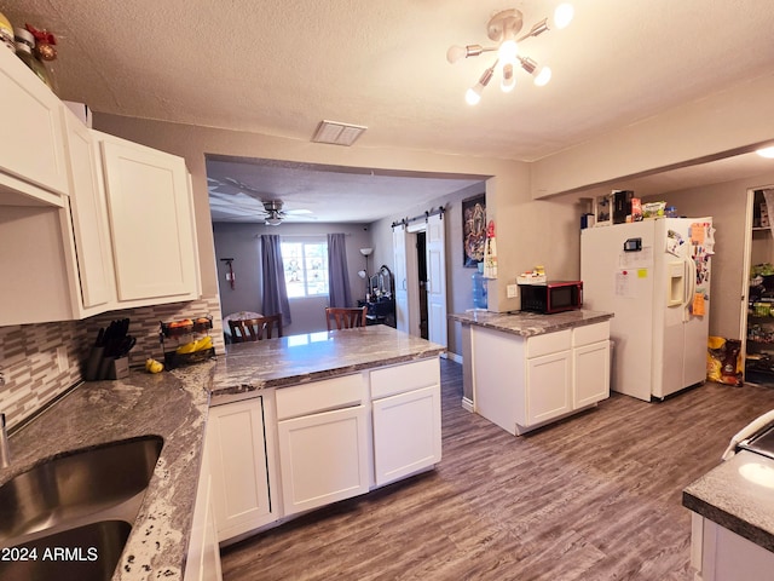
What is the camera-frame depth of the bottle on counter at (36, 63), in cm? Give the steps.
Edges: (25, 28), (50, 87)
Real span across the view ~ 20.0 cm
Apparent span = sqrt((50 - 25)**2 + (87 - 28)**2) = 64 px
Focal length ~ 320 px
Distance = focal length * real span / apparent span = 320 * 20.0 / 64 = 100.0 cm
